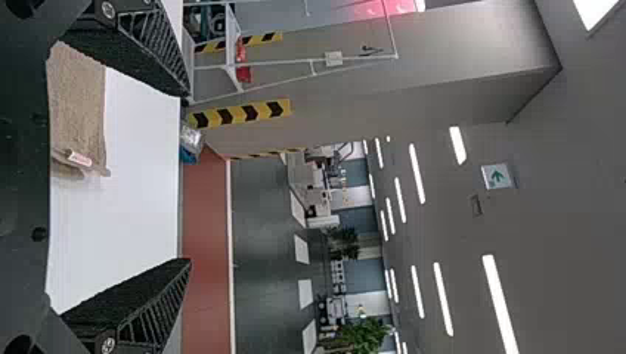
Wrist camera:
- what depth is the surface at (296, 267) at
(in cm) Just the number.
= 633.5
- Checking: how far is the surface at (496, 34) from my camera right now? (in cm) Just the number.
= 230.5
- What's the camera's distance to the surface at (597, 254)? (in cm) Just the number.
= 208.4
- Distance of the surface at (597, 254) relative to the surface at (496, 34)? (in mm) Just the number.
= 1647
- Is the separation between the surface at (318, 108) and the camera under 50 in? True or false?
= false
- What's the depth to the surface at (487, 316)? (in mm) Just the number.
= 3994
